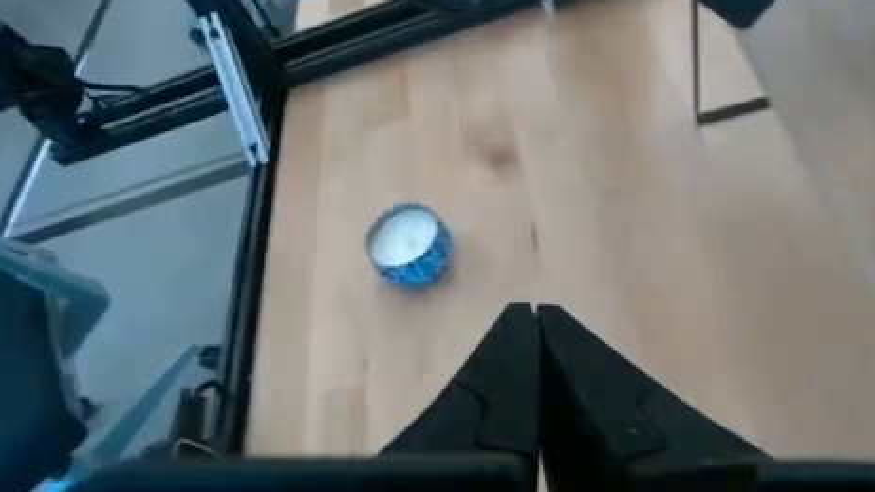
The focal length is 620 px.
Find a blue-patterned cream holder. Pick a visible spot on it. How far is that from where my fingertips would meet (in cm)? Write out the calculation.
Where the fingertips would meet: at (541, 333), depth: about 10.9 cm
Blue-patterned cream holder: at (418, 268), depth: about 44.5 cm
Ahead = object depth - fingertip depth = 44.5 - 10.9 = 33.6 cm
Right of the fingertips: about -5.6 cm
Down from the fingertips: about 1.1 cm
Total distance = sqrt(ahead^2 + right^2 + down^2) = sqrt(33.6^2 + (-5.6)^2 + 1.1^2) = 34.1 cm
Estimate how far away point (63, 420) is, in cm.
93.2
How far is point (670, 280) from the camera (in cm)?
41.1
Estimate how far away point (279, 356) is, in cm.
47.1
